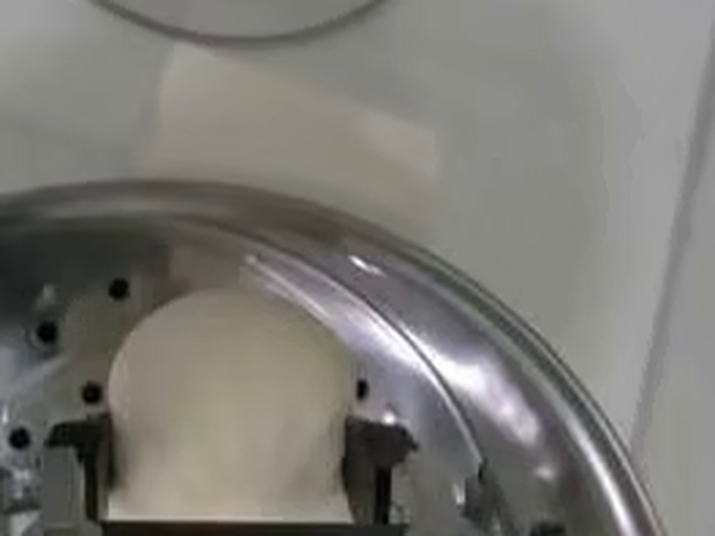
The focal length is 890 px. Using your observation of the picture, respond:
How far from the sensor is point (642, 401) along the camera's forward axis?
53.2cm

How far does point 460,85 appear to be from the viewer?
491 millimetres

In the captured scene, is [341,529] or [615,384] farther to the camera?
[615,384]

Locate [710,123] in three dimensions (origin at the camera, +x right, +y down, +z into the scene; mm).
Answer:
(197, -83, 551)

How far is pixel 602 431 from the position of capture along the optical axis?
273 millimetres

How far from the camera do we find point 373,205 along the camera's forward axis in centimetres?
46.8

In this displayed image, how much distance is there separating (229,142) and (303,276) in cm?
20.0

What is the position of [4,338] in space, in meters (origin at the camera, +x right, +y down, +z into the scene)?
(-0.104, 0.021, 0.250)

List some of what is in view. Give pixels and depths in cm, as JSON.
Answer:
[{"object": "bun", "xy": [229, 409], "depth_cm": 22.3}]

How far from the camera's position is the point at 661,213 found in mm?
544

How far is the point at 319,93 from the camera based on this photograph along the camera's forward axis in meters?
0.455

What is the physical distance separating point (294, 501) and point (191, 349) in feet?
0.149

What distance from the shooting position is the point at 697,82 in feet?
1.819

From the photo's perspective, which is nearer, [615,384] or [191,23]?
[191,23]

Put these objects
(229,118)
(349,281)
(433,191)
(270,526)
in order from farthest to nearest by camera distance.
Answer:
1. (433,191)
2. (229,118)
3. (349,281)
4. (270,526)

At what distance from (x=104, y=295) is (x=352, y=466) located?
0.090 meters

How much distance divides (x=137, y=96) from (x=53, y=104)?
0.134 ft

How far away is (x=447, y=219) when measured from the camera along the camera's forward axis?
0.487 m
